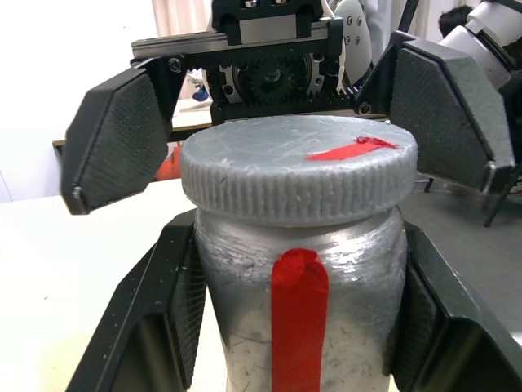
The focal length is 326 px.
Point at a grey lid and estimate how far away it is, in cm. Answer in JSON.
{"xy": [297, 184], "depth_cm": 5.3}
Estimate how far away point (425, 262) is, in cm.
6.7
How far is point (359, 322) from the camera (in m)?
0.061
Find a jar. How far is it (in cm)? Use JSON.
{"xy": [297, 270], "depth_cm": 5.8}
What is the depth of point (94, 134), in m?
0.065
